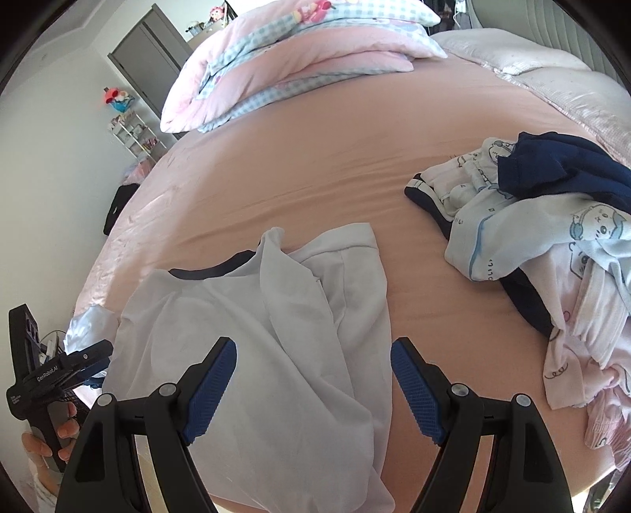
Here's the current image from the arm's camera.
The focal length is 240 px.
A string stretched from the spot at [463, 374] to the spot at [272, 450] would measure 12.9 centimeters.
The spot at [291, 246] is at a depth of 24.7 centimeters.
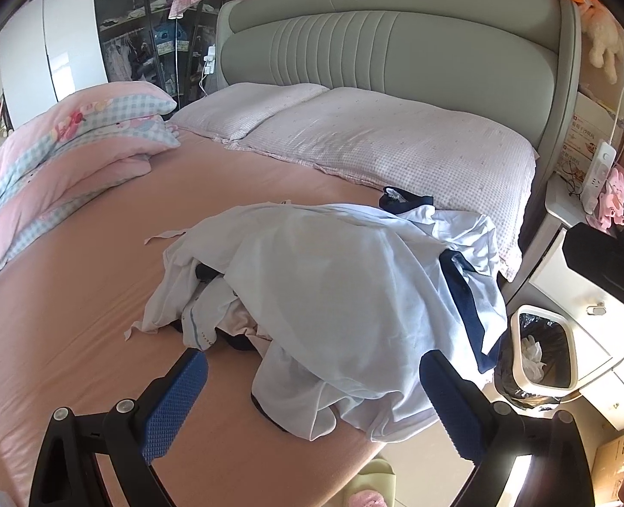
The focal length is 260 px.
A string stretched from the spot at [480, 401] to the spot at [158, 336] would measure 31.7 centimeters.
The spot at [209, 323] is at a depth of 21.7 centimeters.
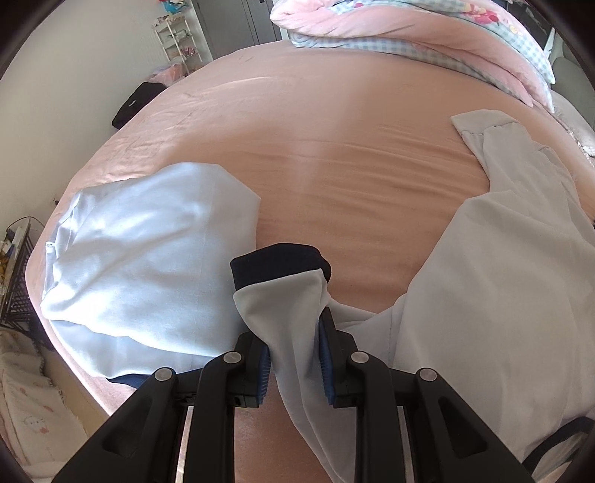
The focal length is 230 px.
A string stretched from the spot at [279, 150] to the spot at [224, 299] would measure 17.9 centimeters.
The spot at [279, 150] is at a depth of 22.5 centimeters.
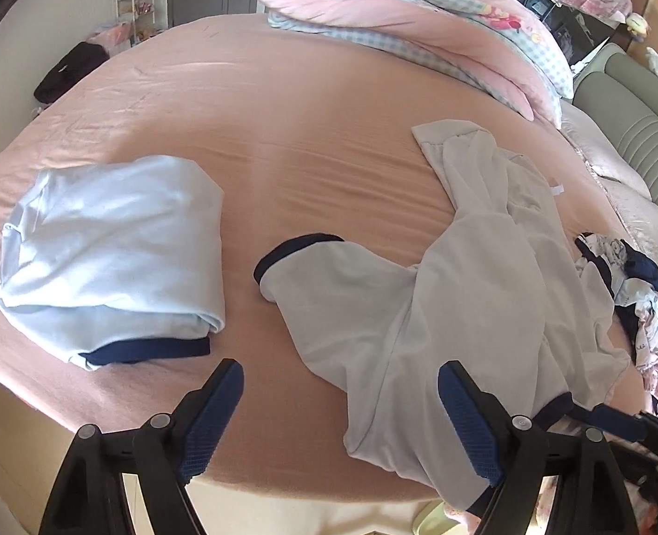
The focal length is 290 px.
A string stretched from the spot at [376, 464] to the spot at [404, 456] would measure 1.8 centimeters.
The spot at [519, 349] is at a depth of 15.9 centimeters.
